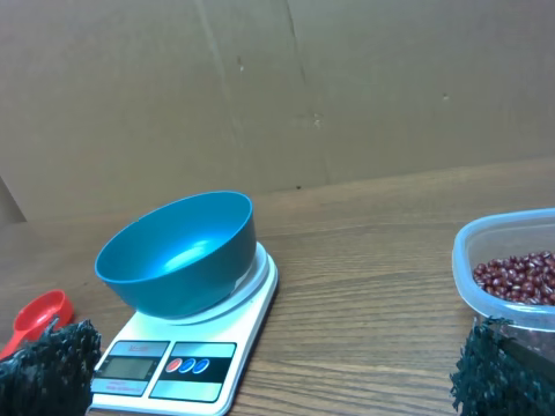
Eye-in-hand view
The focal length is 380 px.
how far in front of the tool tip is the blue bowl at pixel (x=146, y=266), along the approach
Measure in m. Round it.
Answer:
0.29 metres
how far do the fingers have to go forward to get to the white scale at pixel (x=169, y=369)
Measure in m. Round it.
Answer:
0.17 metres
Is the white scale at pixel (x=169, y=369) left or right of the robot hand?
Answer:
Left
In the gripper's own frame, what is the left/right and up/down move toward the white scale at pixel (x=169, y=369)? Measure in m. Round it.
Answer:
Left by 0.10 metres / down by 0.20 metres
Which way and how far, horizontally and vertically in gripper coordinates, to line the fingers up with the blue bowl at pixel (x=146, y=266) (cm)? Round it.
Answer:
Left by 16 centimetres / down by 17 centimetres
